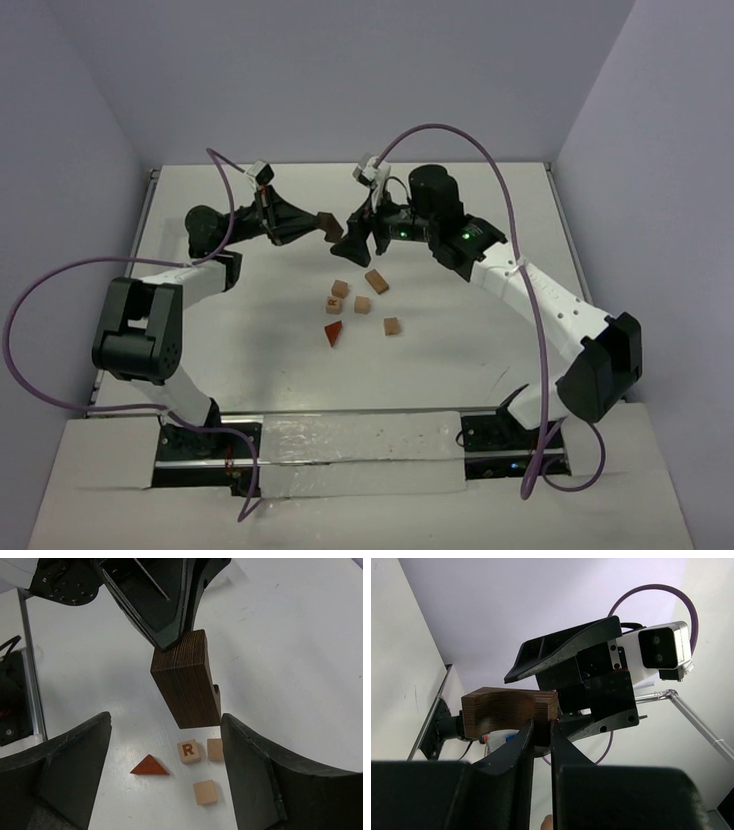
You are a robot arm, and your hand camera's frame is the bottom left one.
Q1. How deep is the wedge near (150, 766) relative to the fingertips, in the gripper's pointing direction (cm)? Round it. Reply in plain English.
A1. Along where the gripper points, the separation between its tips and the wedge near (150, 766) is 8 cm.

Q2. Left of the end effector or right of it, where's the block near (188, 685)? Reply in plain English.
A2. Relative to the end effector, the block near (188, 685) falls on the right.

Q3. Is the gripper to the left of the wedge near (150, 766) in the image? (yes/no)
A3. no

